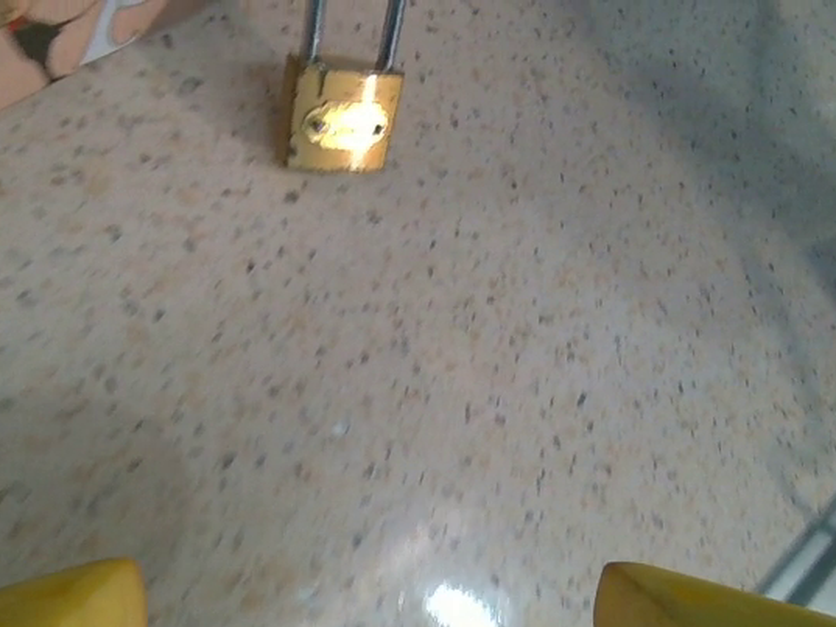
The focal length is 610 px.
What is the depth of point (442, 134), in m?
0.184
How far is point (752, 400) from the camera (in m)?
0.233
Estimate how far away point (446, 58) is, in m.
0.189
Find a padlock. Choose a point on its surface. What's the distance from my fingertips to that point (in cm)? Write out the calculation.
Where the fingertips would meet: at (367, 595), depth ≈ 9.3 cm
Padlock: at (340, 101), depth ≈ 14.5 cm
Forward = object depth - fingertip depth = 14.5 - 9.3 = 5.2 cm
Right of the fingertips ≈ -0.6 cm
Down from the fingertips ≈ -9.9 cm
Straight-line distance = sqrt(forward^2 + right^2 + down^2) = sqrt(5.2^2 + (-0.6)^2 + (-9.9)^2) = 11.2 cm
